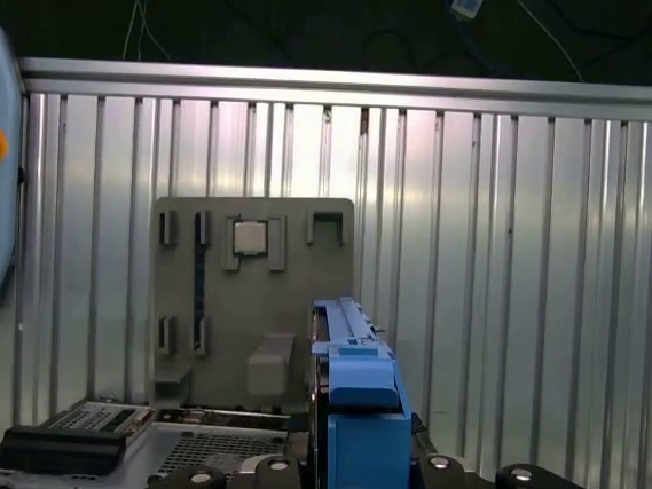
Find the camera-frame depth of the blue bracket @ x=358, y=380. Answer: ~11.7 centimetres.
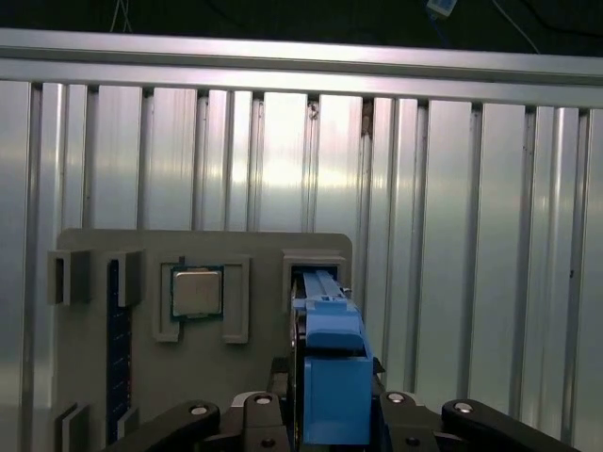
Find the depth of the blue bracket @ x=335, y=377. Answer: ~11.4 centimetres.
